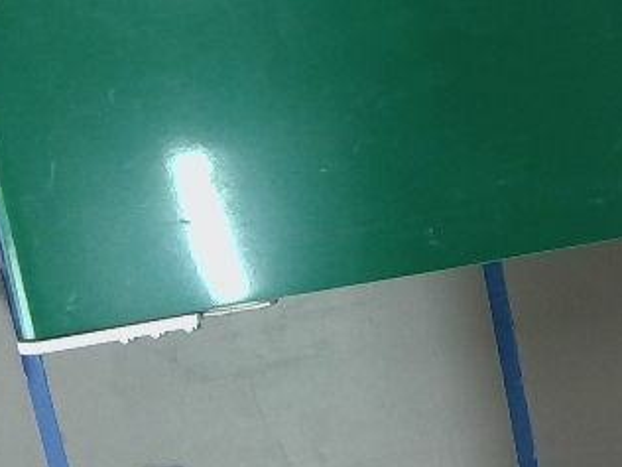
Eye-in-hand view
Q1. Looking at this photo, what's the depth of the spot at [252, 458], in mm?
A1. about 493 millimetres

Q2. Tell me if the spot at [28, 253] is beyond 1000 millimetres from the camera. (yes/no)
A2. no

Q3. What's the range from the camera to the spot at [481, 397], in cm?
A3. about 47.5 centimetres

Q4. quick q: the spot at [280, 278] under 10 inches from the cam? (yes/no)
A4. no

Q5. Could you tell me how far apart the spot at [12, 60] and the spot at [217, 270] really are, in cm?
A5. about 12.3 centimetres

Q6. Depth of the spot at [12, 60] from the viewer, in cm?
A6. about 38.9 centimetres

